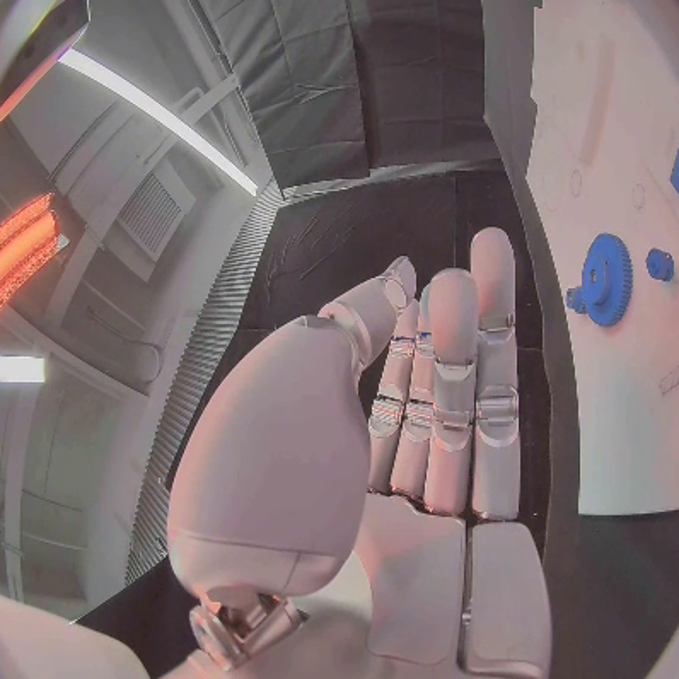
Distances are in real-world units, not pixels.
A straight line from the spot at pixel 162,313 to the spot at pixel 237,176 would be 1.06 meters long.
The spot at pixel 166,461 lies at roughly 1.19 meters from the camera.
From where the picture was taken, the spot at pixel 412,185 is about 1.00 meters away.
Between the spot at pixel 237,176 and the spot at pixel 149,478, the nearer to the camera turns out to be the spot at pixel 149,478.
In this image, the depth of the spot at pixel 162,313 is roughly 1.58 meters.
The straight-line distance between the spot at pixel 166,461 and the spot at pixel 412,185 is 1.93 meters.
